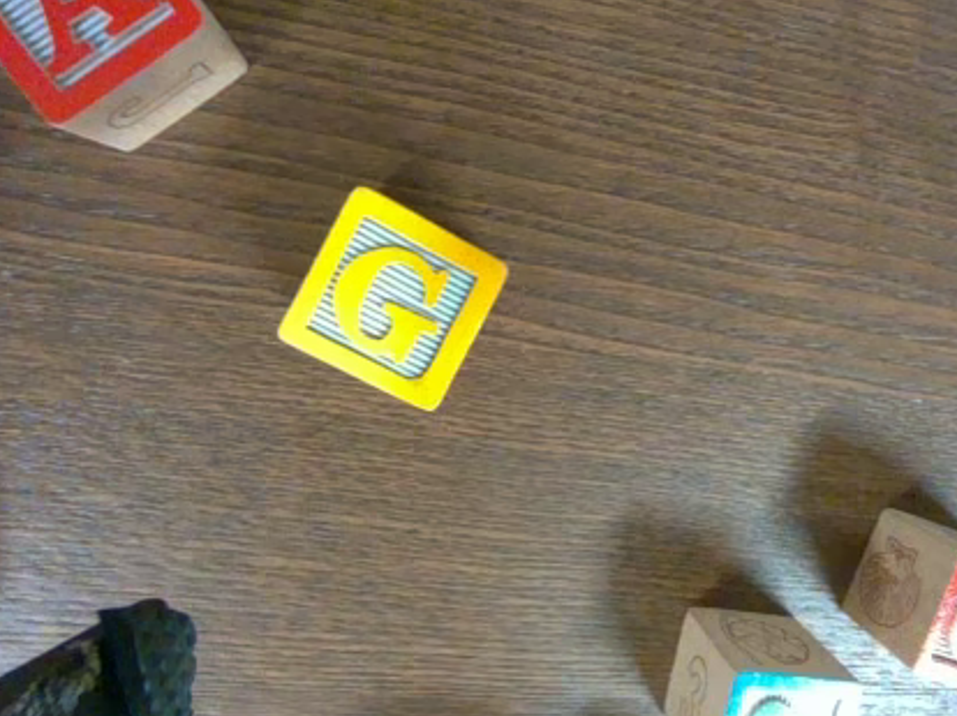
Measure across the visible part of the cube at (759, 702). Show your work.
Physical size ≈ 4.2 cm
Opposite edges: (669, 692), (855, 714)
Apparent size = √((855 − 669)² + (714 − 692)²) = 187 px
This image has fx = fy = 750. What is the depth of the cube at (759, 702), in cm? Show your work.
Depth = focal length × physical size / apparent size = 750 × 4.2 / 187 = 16.8 cm
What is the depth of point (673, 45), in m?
0.165
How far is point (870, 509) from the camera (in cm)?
18.9
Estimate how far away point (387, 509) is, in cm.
16.8
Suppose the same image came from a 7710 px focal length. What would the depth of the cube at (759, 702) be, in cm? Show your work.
Depth = focal length × physical size / apparent size = 7710 × 4.2 / 187 = 173.2 cm
